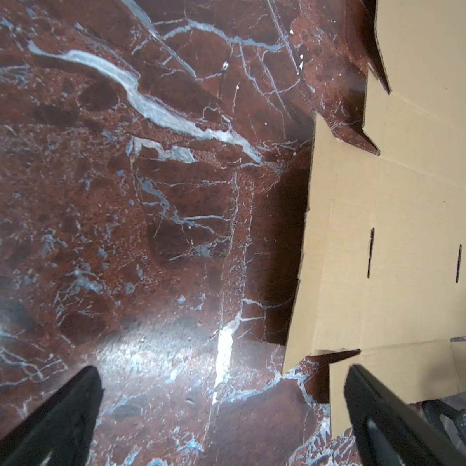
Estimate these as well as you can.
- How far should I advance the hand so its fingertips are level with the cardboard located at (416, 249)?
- About 14.6 cm.
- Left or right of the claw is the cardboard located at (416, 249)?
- My answer: right.
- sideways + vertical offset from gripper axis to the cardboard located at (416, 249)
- It's 18.0 cm right and 3.5 cm down in the gripper's frame.
